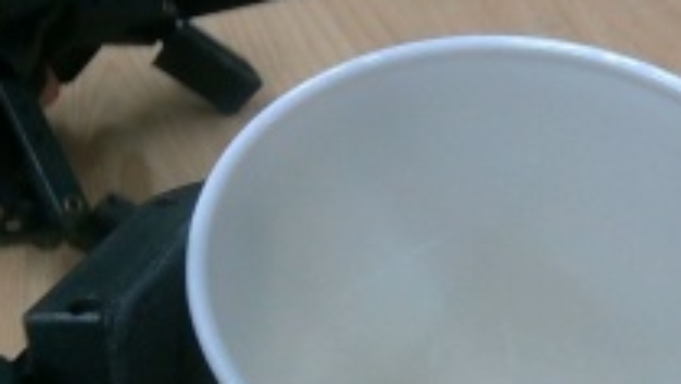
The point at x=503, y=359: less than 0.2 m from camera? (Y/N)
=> Y
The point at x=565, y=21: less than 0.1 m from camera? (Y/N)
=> N
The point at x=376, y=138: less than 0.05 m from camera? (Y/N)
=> N
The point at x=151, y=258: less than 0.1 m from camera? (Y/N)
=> Y
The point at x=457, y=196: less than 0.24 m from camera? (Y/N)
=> Y
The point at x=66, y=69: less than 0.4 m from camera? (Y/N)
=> Y
